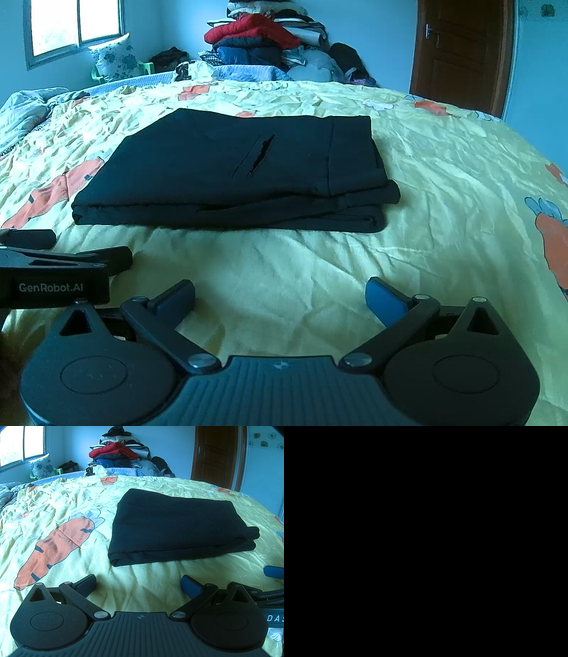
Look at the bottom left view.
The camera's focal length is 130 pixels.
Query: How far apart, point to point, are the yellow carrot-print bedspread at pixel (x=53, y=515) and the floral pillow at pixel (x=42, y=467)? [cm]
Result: 208.9 centimetres
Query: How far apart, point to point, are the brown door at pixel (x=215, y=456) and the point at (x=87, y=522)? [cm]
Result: 261.5 centimetres
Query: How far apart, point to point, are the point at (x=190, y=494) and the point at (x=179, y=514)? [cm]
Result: 25.2 centimetres
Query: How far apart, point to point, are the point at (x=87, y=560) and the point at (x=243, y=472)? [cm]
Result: 172.1 centimetres
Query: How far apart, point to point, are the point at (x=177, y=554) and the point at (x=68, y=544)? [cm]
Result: 17.0 centimetres
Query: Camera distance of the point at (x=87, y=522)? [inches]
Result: 9.8 inches
